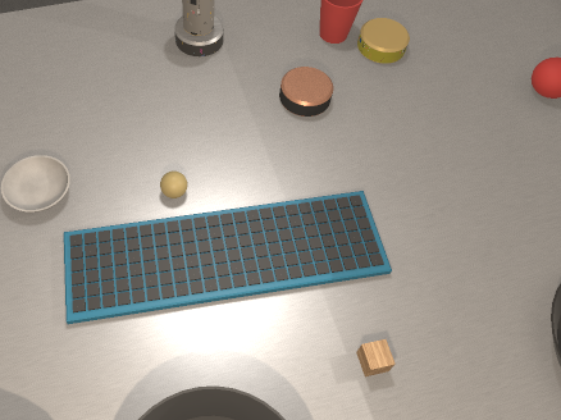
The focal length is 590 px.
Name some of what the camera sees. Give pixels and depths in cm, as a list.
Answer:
- can (306,91): 94.6 cm
- cup (334,16): 99.5 cm

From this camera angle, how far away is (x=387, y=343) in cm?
75.2

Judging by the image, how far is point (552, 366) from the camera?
2.611 ft

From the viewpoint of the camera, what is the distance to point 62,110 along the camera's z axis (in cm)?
92.0

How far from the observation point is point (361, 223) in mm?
853

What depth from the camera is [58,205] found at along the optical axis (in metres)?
0.833
